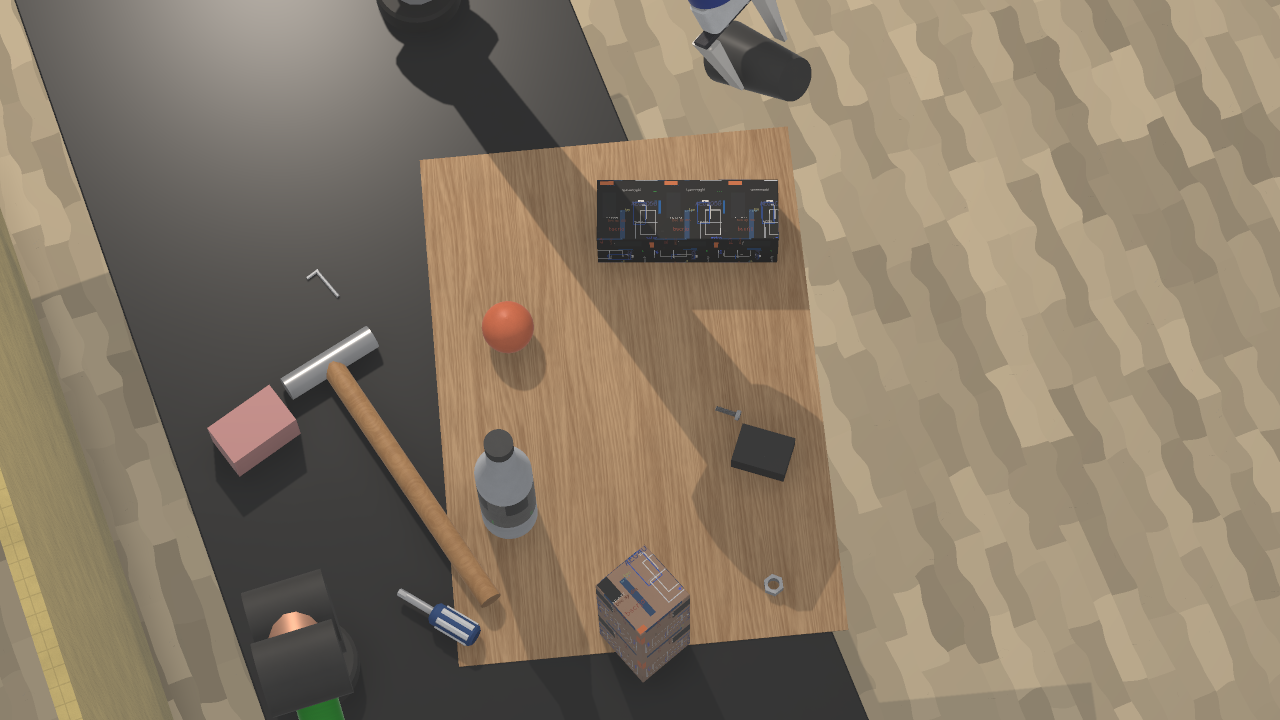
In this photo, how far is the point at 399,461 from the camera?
137.45 inches

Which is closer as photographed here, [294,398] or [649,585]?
[649,585]

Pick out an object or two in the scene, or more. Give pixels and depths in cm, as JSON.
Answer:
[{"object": "screwdriver", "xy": [446, 620], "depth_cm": 343.0}, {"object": "cup", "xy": [762, 64], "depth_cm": 337.2}]

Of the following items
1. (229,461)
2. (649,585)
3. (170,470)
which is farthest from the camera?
(170,470)

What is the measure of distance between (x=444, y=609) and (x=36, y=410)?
576mm

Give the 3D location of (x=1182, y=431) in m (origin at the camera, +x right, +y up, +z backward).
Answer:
(0.709, -0.093, -4.256)

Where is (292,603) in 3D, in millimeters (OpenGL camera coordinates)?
(-325, -227, -3041)

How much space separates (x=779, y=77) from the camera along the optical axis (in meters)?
3.36

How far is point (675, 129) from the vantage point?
173.78 inches

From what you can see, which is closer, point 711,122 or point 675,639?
point 675,639

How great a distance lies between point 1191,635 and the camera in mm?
4161

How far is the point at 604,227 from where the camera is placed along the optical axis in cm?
353.5

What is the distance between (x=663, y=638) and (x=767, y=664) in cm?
15.3

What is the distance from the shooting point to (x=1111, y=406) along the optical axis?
4269mm

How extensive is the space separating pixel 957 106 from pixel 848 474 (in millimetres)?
549

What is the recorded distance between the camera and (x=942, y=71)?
4.44 metres

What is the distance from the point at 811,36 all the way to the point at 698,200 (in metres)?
0.97

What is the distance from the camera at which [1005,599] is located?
418.0 cm
